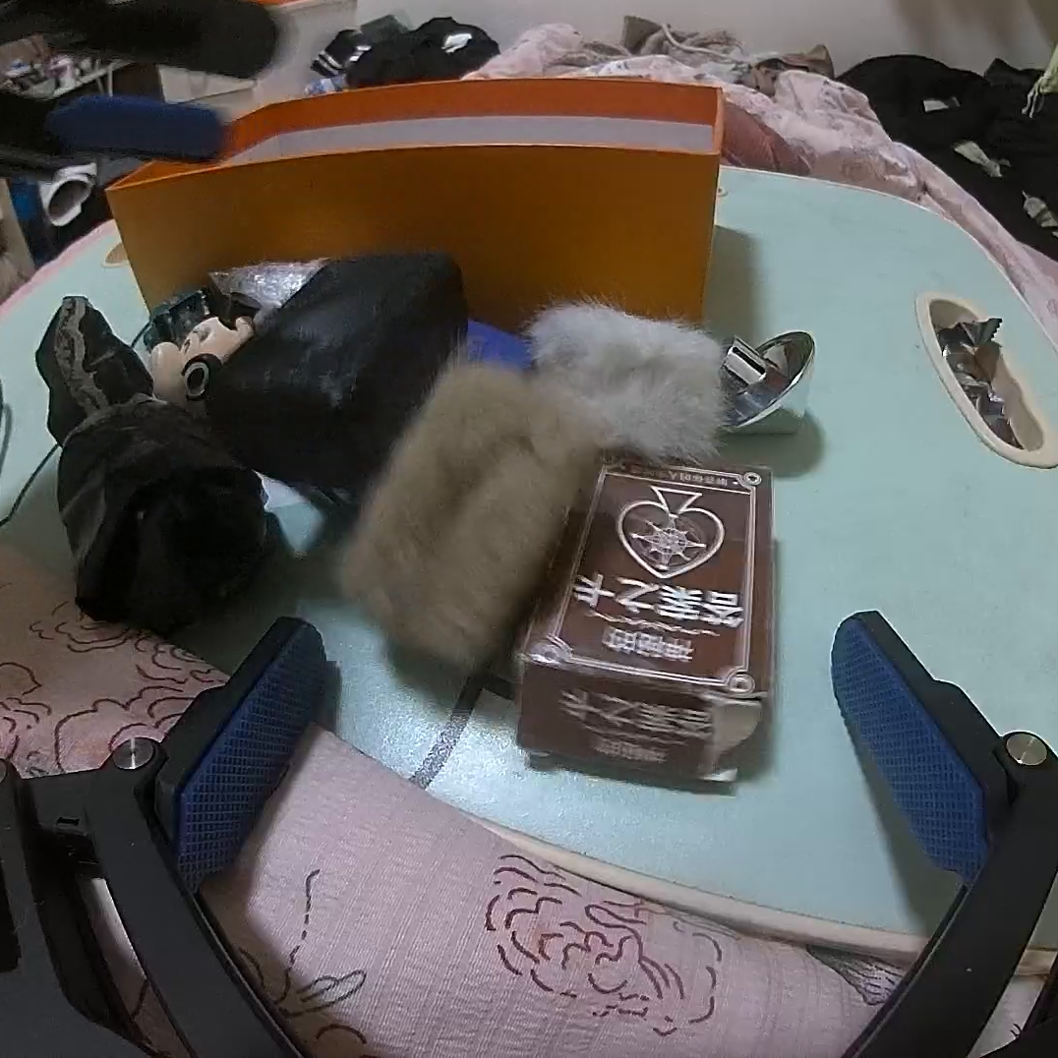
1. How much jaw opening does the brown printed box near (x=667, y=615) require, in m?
Just about 0.039m.
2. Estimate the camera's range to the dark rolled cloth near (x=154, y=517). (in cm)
The dark rolled cloth near (x=154, y=517) sits about 9.2cm away.
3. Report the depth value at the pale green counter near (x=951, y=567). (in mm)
Its depth is about 125mm.
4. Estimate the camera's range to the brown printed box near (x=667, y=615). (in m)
It's about 0.096m away.
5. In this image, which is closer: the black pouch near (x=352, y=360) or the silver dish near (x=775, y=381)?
That would be the black pouch.
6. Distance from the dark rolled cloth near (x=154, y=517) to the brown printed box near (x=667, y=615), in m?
It's about 0.094m.
